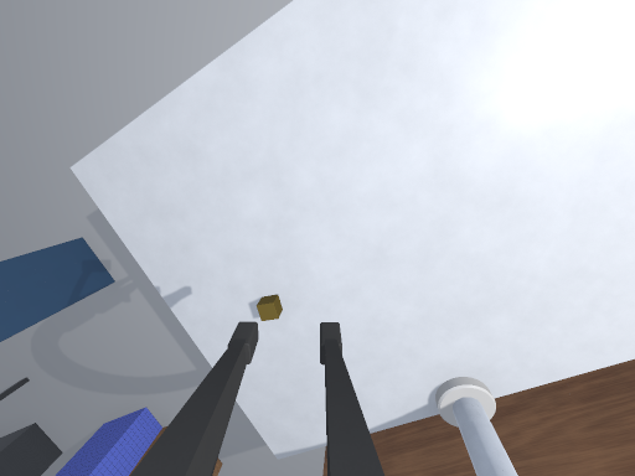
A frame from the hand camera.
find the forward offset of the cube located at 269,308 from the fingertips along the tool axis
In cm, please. 26.3 centimeters
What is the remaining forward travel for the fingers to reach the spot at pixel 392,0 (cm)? 27.3 centimeters
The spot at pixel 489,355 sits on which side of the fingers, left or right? right
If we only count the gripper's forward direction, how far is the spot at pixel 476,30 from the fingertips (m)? 0.260 meters
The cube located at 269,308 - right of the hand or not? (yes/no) no
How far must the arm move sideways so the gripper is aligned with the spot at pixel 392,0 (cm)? right: 10.3 centimeters
